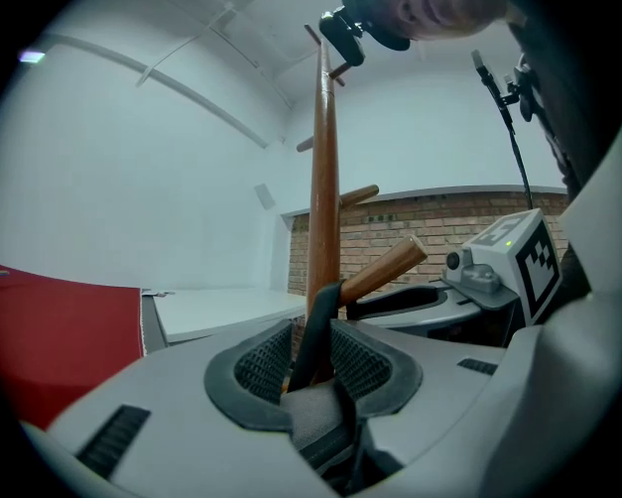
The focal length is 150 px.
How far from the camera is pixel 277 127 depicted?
136.8 centimetres

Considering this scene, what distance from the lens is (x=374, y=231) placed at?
39.55 inches

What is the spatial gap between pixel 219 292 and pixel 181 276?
0.265 meters

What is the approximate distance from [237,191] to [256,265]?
626 mm

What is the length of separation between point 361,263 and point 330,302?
0.987m

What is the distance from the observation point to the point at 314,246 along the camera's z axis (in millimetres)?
131

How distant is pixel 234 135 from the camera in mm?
1019

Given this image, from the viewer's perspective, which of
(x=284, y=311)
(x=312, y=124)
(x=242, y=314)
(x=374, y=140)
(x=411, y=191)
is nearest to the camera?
(x=242, y=314)

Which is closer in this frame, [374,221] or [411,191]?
[411,191]

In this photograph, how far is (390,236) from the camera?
0.942m

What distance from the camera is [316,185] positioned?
0.136m

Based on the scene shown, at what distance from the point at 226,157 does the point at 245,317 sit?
1171 mm

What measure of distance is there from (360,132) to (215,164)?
1155mm

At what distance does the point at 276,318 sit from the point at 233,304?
23.9cm

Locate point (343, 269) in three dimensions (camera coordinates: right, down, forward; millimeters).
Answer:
(242, 151, 1091)

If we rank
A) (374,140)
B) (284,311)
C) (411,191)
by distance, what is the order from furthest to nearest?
(374,140) → (411,191) → (284,311)

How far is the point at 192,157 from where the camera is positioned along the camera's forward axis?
0.775 meters

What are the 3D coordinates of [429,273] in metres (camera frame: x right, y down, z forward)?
(0.730, 0.151, 0.782)

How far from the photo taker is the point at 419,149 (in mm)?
762

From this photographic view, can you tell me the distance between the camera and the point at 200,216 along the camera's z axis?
861mm

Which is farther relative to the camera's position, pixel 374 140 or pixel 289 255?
pixel 289 255

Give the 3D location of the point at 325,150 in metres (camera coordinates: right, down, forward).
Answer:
(0.015, -0.102, 0.138)

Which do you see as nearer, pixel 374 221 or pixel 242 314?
pixel 242 314
